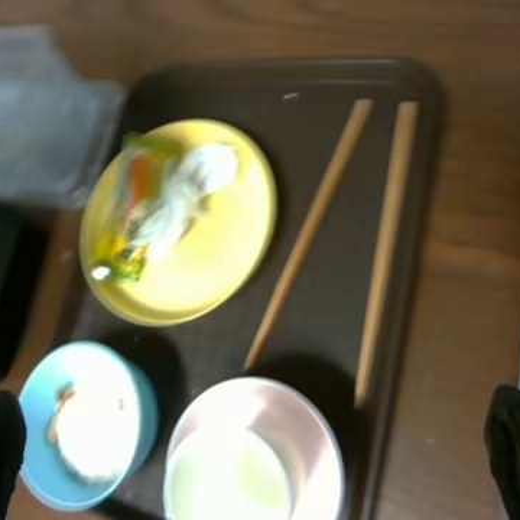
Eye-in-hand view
Q: Sideways move to line up with the plate at (187, 283), please.
A. 5.2 cm to the left B. 5.2 cm to the right
A: A
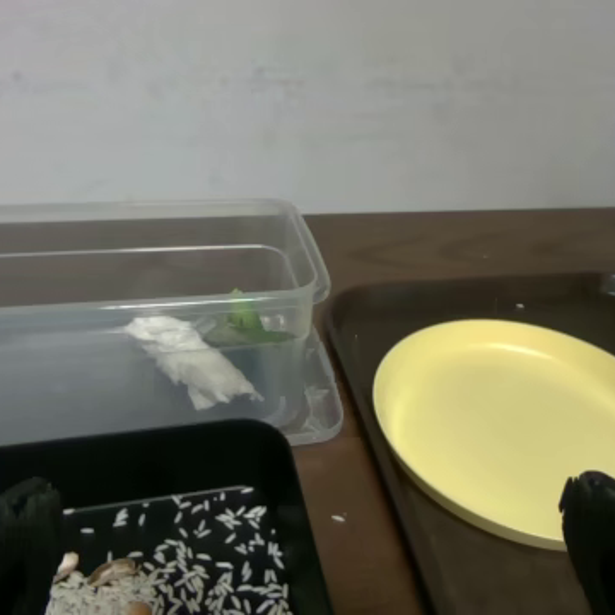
Q: Sideways move to line up with the plate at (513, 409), please.
A. 13.1 cm to the right B. 13.1 cm to the left
A: A
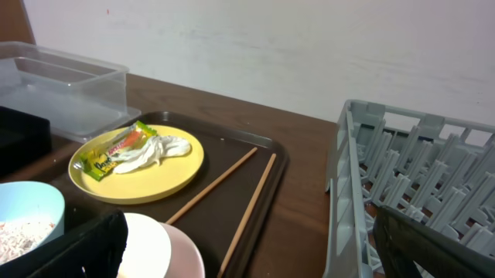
Q: Sideways move to line up with the plate at (140, 186), please.
A. 14.5 cm to the right B. 14.5 cm to the left
A: B
